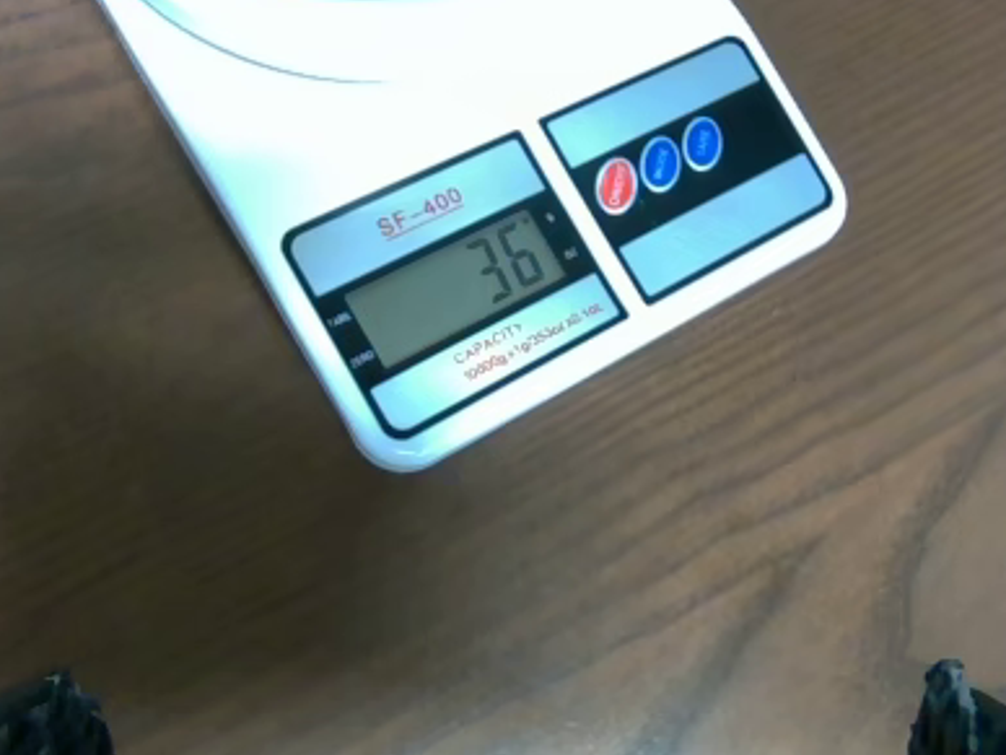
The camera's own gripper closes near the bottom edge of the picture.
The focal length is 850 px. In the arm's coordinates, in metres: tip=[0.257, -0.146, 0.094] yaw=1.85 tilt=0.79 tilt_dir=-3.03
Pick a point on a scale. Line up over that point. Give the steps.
Scale: at (514, 164)
Spot straight below the gripper: (433, 723)
Gap right in the image ≈ 0.013 m
Gap up in the image ≈ 0.133 m
Image right, in the arm's axes = (cos(yaw), sin(yaw)) = (cos(1.85), sin(1.85)) = (-0.276, 0.961)
Image up, in the arm's axes = (-sin(yaw), cos(yaw)) = (-0.961, -0.276)
Move = gap right × image right + gap up × image up = 0.013 × (-0.276, 0.961) + 0.133 × (-0.961, -0.276) = (-0.131, -0.024) m
Target = tip + move = (0.257, -0.146) + (-0.131, -0.024) = (0.126, -0.170) m
Distance to move = √((-0.131)² + (-0.024)²) = 0.133 m
Lined up before moving (within 0.02 m)? 0.133 ≥ 0.02, so no
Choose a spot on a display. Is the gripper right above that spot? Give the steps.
Display: at (496, 265)
Spot straight below the gripper: (433, 723)
Gap right in the image ≈ 0.009 m
Gap up in the image ≈ 0.105 m
Image right, in the arm's axes = (cos(yaw), sin(yaw)) = (cos(1.85), sin(1.85)) = (-0.276, 0.961)
Image up, in the arm's axes = (-sin(yaw), cos(yaw)) = (-0.961, -0.276)
Move = gap right × image right + gap up × image up = 0.009 × (-0.276, 0.961) + 0.105 × (-0.961, -0.276) = (-0.103, -0.020) m
Target = tip + move = (0.257, -0.146) + (-0.103, -0.020) = (0.154, -0.166) m
Distance to move = √((-0.103)² + (-0.020)²) = 0.105 m
Lined up (within 0.02 m)? 0.105 ≥ 0.02, so no
